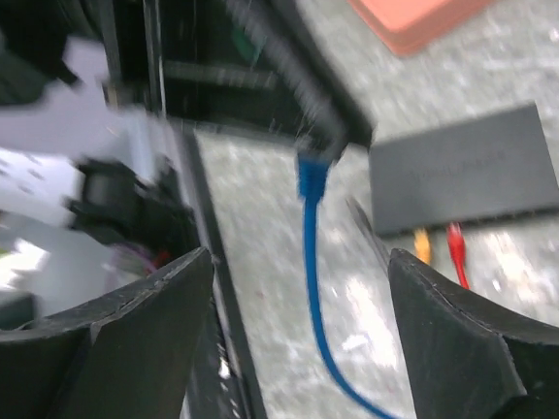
(1) Would the red plug near (455, 236) need to move right to be level horizontally with the gripper, the gripper staying put?
Solution: No
(2) In the photo, do the fingertips sit to the right or to the left of the yellow plug near (420, 236)?
Solution: Left
(3) Moving 30 centimetres along the pointing direction, do the gripper's fingertips undershoot the yellow plug near (420, 236)?
Solution: No
